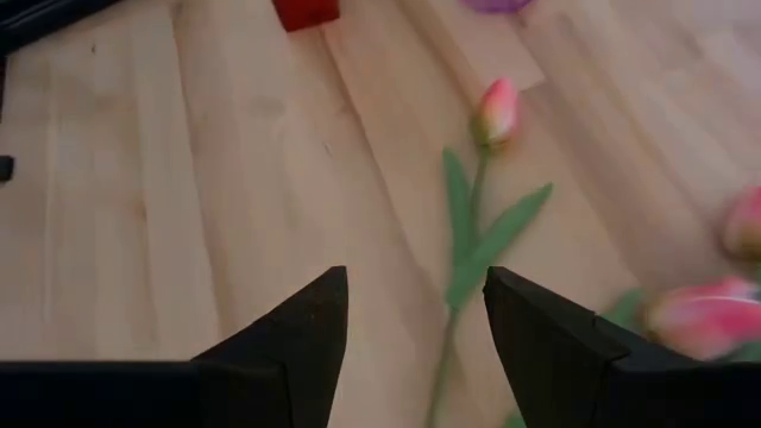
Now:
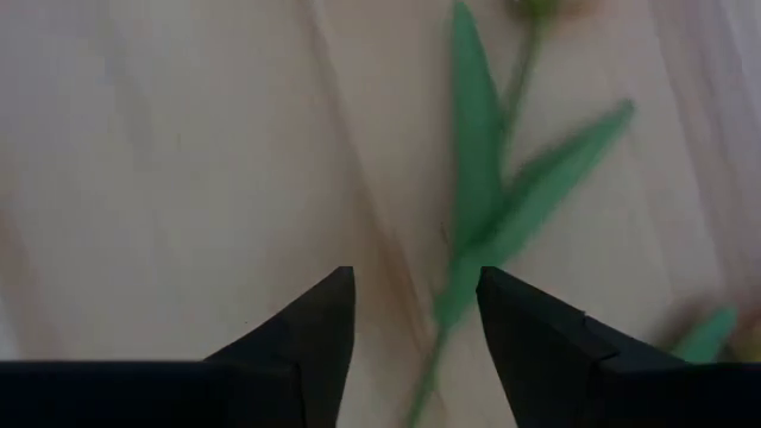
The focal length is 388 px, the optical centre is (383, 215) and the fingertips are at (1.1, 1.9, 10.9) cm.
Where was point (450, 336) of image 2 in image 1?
[460, 316]
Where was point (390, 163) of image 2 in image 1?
[418, 229]
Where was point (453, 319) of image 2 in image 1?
[460, 304]
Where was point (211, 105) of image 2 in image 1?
[326, 207]
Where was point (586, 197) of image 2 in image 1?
[534, 237]
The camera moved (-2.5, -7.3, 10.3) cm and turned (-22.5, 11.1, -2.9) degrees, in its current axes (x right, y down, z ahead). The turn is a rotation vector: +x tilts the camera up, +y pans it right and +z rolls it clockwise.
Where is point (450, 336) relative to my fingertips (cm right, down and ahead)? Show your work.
In image 1: (460, 316)
Lens distortion: small
Corrected for the turn = (460, 316) rotated by (22.5, -11.1, 2.9) degrees = (381, 162)
Parallax in y = 162 - 336 = -174 px
Pixels from centre = 162 - 215 = -53 px
Depth = (focal length * move down - pixels from centre * move ahead) / parallax = (388 * (-7.3) - (-53) * 10.3) / (-174) = (-2832.4 - (-545.9)) / (-174) = -2286.5 / (-174) = 13.1 cm
Right of the camera = (x - centre x) * depth / focal length = (450 - 383) * 13.1 / 388 = 2.3 cm
Down from the camera = (y - centre y) * depth / focal length = (336 - 215) * 13.1 / 388 = 4.1 cm
Offset = (right, down, depth) - fingertips = (2.3, 4.1, 13.1) - (1.1, 1.9, 10.9) = (1.2, 2.2, 2.2) cm
Would closing now pinch that exact spot? no
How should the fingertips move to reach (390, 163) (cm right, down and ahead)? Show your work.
In image 1: (418, 229)
Lens distortion: small
Corrected for the turn = (418, 229) rotated by (22.5, -11.1, 2.9) degrees = (345, 70)
Parallax in y = 70 - 163 = -93 px
Pixels from centre = 70 - 215 = -145 px
Depth = (focal length * move down - pixels from centre * move ahead) / parallax = (388 * (-7.3) - (-145) * 10.3) / (-93) = (-2832.4 - (-1493.5)) / (-93) = -1338.9 / (-93) = 14.4 cm
Right of the camera = (x - centre x) * depth / focal length = (390 - 383) * 14.4 / 388 = 0.3 cm
Down from the camera = (y - centre y) * depth / focal length = (163 - 215) * 14.4 / 388 = -1.9 cm
Offset = (right, down, depth) - fingertips = (0.3, -1.9, 14.4) - (1.1, 1.9, 10.9) = (-0.8, -3.8, 3.5) cm
Would closing now pinch that exact spot? no
